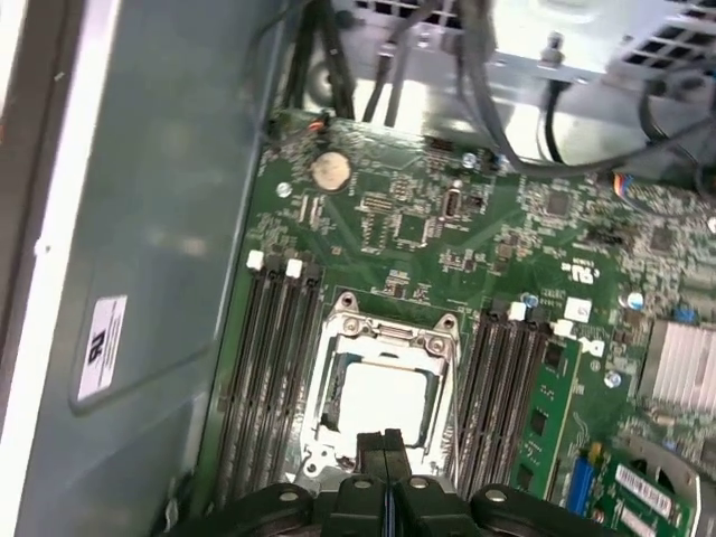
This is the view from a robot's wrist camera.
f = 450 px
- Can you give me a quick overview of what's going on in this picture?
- A dark gripper reaches in from the bottom edge over a green circuit board inside an open metal case. A bright, shiny processor sits in a metal-framed socket, with banks of dark memory slots on both sides. Black cables run across the top, and a ribbed silver heatsink is at the right.
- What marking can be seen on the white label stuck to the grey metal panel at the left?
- The label has a dark recycled-style UL logo, with the letters R and U joined together, alongside lines of small print.
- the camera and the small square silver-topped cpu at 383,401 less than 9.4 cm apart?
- No.
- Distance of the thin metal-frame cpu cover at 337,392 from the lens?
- 23.9 cm.
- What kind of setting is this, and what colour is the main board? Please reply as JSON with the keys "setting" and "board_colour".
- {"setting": "inside an open computer or server case", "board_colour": "green"}
